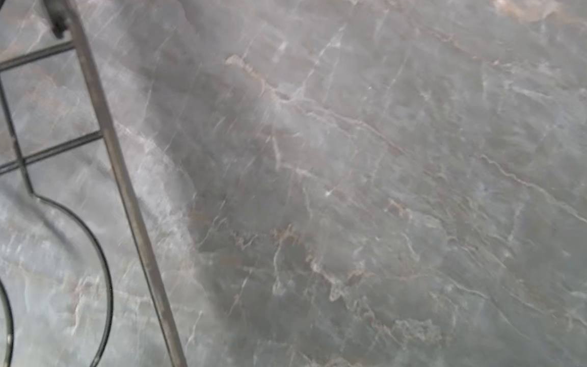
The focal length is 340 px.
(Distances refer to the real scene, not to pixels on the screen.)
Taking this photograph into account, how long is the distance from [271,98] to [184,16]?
5.5 centimetres

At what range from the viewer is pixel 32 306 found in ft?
0.372

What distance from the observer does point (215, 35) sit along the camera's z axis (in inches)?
6.35

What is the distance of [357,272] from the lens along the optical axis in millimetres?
161

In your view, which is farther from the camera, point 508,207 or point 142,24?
point 508,207

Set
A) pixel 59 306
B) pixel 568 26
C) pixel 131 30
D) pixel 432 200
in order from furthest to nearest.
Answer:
pixel 568 26
pixel 432 200
pixel 131 30
pixel 59 306

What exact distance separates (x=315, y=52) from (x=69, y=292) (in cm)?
15.1

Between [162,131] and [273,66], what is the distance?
0.199ft

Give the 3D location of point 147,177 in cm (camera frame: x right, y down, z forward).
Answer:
(-6.3, -0.3, 13.8)

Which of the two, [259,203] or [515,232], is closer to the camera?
[259,203]

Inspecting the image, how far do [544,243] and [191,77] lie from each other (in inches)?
7.06

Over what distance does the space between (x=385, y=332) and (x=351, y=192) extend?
5.8 centimetres

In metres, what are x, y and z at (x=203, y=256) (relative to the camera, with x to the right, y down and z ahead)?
(-0.039, 0.029, 0.140)

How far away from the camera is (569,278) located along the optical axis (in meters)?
0.192

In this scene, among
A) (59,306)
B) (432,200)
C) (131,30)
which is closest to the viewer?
(59,306)

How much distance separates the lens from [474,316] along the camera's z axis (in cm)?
17.4

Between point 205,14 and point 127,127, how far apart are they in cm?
6.4

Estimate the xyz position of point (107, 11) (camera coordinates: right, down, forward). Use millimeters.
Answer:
(-86, -75, 146)

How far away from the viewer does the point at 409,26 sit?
0.636 ft

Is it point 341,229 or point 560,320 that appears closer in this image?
point 341,229

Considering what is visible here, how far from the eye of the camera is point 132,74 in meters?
0.144

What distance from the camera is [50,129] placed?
0.127 m

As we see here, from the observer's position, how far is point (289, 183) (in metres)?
0.159
